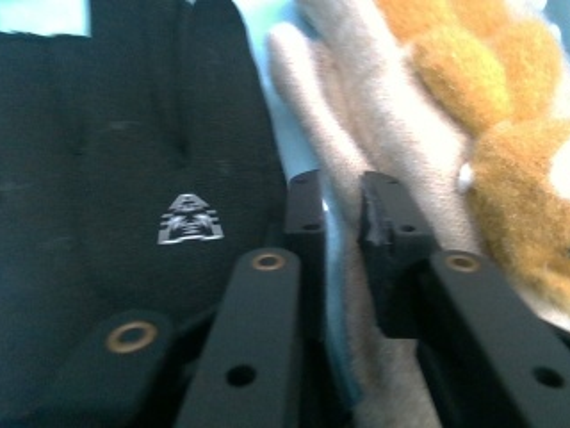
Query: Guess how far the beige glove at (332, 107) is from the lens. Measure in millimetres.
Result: 104 mm
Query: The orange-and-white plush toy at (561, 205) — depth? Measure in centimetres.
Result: 6.3 cm
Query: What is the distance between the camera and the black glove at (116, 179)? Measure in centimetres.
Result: 9.9 cm
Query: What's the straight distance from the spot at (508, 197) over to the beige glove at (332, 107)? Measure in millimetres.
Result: 53 mm
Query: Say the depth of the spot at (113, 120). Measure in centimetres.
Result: 10.2 cm
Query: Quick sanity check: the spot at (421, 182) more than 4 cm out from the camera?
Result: Yes
